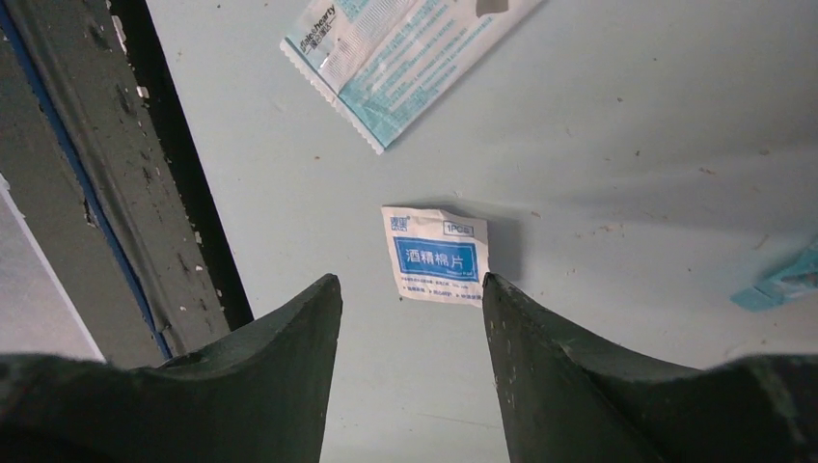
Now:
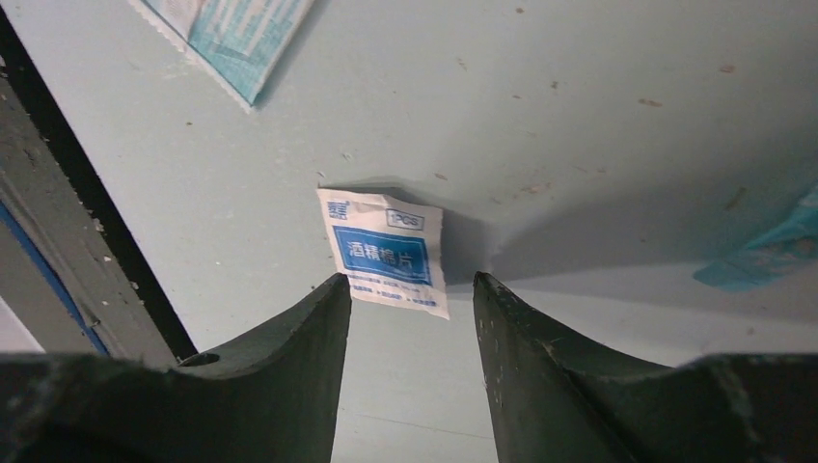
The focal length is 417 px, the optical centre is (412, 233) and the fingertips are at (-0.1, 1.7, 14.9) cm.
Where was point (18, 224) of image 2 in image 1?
[114, 233]
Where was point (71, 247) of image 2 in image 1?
[163, 256]
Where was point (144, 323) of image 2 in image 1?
[218, 328]
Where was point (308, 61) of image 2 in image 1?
[443, 119]
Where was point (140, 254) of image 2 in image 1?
[233, 265]
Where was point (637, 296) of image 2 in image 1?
[679, 312]
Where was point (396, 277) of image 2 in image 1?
[447, 277]
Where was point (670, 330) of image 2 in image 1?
[702, 339]
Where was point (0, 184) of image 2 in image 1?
[108, 197]
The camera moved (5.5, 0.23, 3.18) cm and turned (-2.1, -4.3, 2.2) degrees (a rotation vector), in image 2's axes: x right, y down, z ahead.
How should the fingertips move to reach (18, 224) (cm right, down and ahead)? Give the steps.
Same point in image 1: (114, 233)
Lens distortion: small
Without the rotation = (114, 233) rotated by (2.1, 4.3, -2.2) degrees = (159, 228)
Disparity in x = 159 - 18 = 141 px
Pixels from centre = 159 - 412 = -253 px
Depth = (focal length * move right - pixels from centre * move ahead) / disparity = (417 * 5.5 - (-253) * 3.18) / 141 = (2293.5 - (-804.54)) / 141 = 3098.04 / 141 = 22.0 cm
Right of the camera: about -21.1 cm
Down from the camera: about -0.5 cm
Offset = (right, down, depth) - fingertips = (-21.1, -0.5, 22.0) - (-0.1, 1.7, 14.9) = (-21.0, -2.2, 7.1) cm
If I closed now, would that point be between the fingertips? no
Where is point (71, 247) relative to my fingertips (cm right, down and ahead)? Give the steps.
Same point in image 1: (163, 256)
Lens distortion: small
Without the rotation = (163, 256) rotated by (2.1, 4.3, -2.2) degrees = (205, 249)
Disparity in x = 205 - 71 = 134 px
Pixels from centre = 205 - 412 = -207 px
Depth = (focal length * move right - pixels from centre * move ahead) / disparity = (417 * 5.5 - (-207) * 3.18) / 134 = (2293.5 - (-658.26)) / 134 = 2951.76 / 134 = 22.0 cm
Right of the camera: about -18.3 cm
Down from the camera: about 0.8 cm
Offset = (right, down, depth) - fingertips = (-18.3, 0.8, 22.0) - (-0.1, 1.7, 14.9) = (-18.2, -0.9, 7.1) cm
If I closed now, would that point be between the fingertips? no
